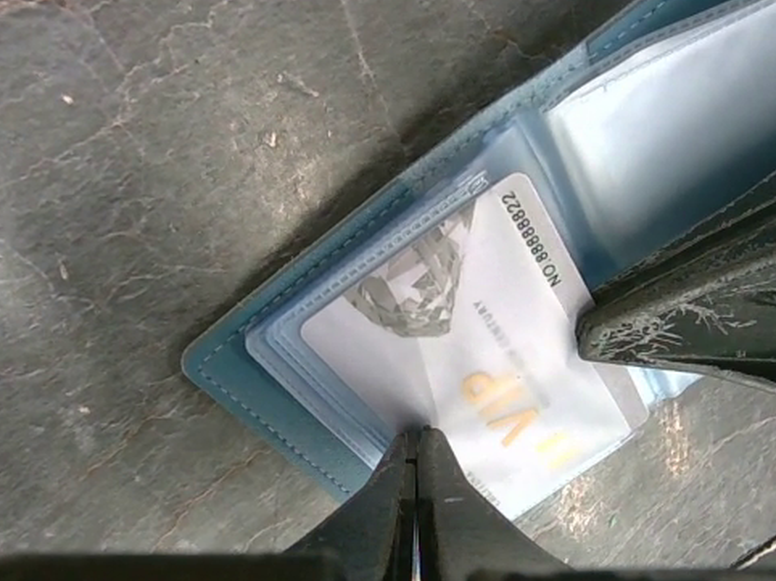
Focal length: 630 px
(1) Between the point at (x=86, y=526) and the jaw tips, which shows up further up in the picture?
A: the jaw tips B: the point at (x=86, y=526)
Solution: A
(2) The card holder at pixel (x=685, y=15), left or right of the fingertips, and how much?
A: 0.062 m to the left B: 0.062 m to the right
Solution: B
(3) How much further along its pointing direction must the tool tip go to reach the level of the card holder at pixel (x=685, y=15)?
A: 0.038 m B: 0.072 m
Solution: B
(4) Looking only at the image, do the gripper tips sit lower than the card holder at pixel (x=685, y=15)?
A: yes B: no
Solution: A
